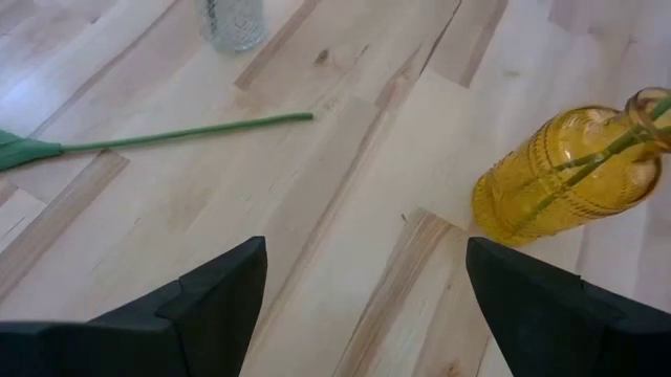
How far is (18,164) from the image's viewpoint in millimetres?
234

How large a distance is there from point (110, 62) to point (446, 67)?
289mm

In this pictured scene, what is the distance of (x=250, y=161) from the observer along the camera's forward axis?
256 mm

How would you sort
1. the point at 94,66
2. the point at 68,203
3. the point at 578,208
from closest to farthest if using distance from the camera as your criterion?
the point at 578,208, the point at 68,203, the point at 94,66

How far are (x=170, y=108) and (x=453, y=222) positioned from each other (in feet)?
0.77

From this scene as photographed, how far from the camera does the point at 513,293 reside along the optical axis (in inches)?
3.26

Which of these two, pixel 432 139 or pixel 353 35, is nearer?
pixel 432 139

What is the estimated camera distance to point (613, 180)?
170 millimetres

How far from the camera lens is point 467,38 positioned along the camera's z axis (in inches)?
13.03

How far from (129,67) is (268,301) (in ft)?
0.72

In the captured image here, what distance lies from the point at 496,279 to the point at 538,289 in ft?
0.05

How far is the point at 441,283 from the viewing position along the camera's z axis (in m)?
0.24

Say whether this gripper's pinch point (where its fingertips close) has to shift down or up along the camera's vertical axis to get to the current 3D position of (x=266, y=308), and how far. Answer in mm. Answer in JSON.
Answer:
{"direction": "down", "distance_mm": 56}

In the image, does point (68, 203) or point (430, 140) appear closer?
point (68, 203)

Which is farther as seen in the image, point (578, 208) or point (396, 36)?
point (396, 36)

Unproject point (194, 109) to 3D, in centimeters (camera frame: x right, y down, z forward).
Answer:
(-11.4, -6.5, 26.7)

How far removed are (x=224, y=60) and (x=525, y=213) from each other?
0.26 meters

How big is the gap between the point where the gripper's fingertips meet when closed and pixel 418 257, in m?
0.14

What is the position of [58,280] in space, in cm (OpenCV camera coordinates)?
(-17.6, 5.6, 21.1)

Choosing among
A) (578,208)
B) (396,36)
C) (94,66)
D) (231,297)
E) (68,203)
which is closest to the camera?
(231,297)

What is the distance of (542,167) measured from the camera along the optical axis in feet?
0.62

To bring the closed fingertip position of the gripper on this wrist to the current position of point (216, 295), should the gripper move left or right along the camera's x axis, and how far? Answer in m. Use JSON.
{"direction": "left", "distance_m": 0.036}

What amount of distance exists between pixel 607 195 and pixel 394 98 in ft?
0.56

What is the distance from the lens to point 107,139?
0.818 feet

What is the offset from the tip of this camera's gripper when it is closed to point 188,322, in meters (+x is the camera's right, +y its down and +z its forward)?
(-0.037, 0.004, -0.049)

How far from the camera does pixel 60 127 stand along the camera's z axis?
0.25 m

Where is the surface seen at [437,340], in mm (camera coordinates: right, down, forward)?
(65, 98, 223)
